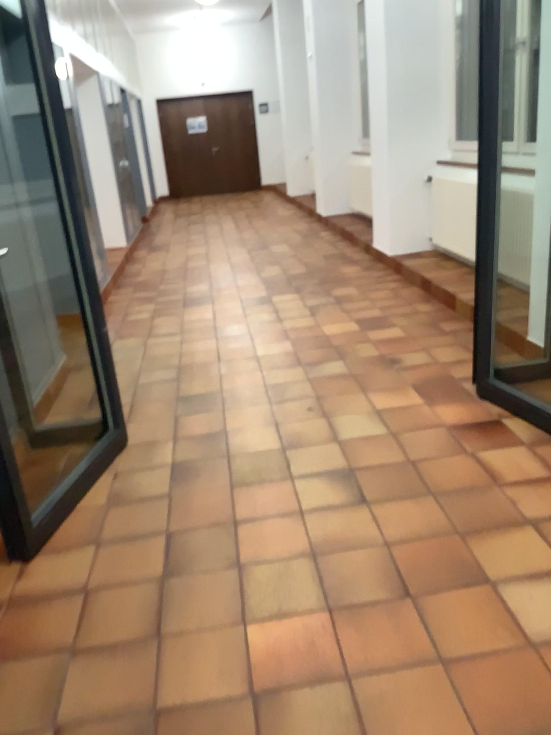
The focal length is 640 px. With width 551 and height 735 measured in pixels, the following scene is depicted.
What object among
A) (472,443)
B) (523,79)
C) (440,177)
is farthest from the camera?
(440,177)

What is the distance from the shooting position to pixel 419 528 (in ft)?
7.20

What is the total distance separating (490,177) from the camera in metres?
2.79

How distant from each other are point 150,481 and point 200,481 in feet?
0.71

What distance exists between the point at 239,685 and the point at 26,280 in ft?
6.96

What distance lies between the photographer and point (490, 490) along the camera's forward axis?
93.3 inches

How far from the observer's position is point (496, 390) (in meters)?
3.06

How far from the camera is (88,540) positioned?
2302 millimetres

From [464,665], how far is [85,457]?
5.66 feet

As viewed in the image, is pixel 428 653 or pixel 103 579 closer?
pixel 428 653

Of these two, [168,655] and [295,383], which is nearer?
[168,655]

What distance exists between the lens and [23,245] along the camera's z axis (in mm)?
2931

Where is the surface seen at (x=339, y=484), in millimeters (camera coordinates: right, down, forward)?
(253, 459, 2510)

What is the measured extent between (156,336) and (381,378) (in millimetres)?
1769

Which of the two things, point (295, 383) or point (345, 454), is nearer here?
point (345, 454)

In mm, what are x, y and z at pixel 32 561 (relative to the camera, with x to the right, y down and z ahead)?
(-844, 673, 2222)

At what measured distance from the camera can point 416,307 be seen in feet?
15.3

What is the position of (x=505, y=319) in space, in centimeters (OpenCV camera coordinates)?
(145, -31, 403)

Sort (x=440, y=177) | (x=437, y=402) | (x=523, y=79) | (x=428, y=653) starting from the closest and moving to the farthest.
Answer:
(x=428, y=653), (x=437, y=402), (x=523, y=79), (x=440, y=177)

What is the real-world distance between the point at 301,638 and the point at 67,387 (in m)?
2.28

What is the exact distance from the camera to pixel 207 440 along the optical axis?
9.83 feet

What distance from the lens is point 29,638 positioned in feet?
6.19

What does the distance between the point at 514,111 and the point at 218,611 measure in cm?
391
